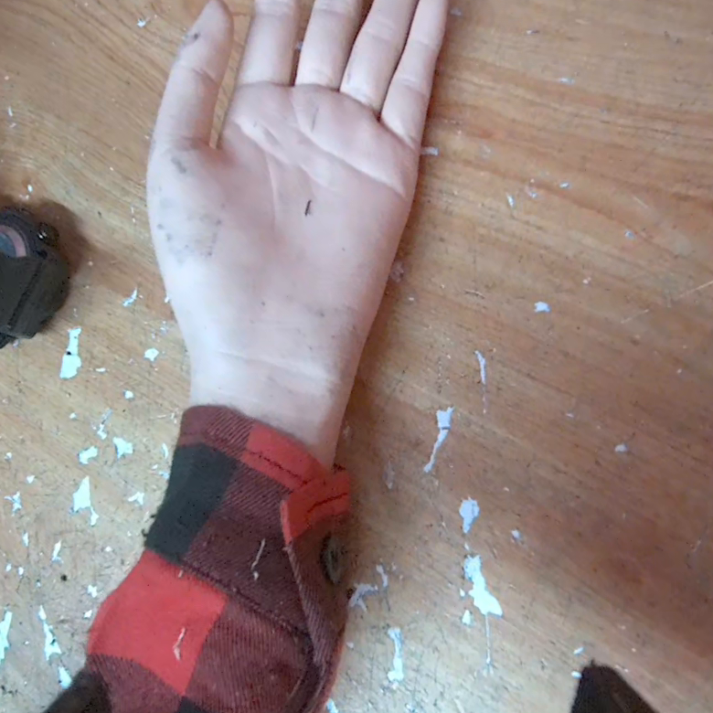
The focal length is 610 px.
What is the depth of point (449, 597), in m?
0.19
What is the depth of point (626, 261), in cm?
19.5
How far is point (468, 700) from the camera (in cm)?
18.4
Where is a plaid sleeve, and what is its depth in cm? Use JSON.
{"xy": [218, 629], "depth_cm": 15.8}
